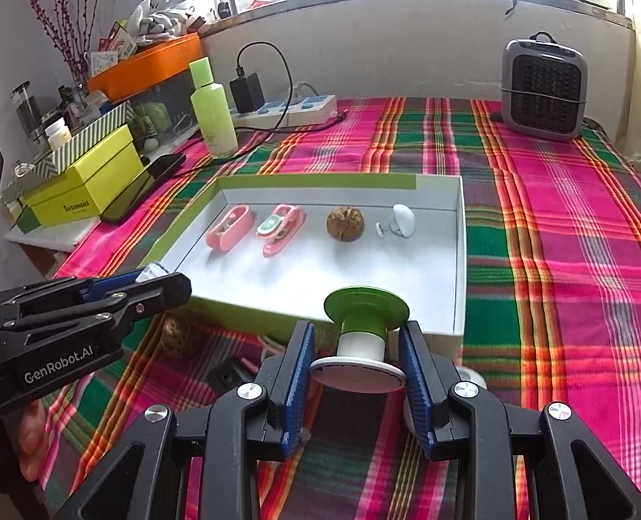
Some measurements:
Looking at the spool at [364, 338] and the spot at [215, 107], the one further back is the spot at [215, 107].
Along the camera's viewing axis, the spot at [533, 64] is 26.4 cm out.
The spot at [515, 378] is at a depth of 14.6 cm.
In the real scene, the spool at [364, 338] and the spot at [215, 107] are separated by 41.1 cm, point to point.
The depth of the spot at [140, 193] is 40.4 cm.
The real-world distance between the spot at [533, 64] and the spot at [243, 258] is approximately 39.6 cm.
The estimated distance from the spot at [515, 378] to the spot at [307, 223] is 20.7 cm.
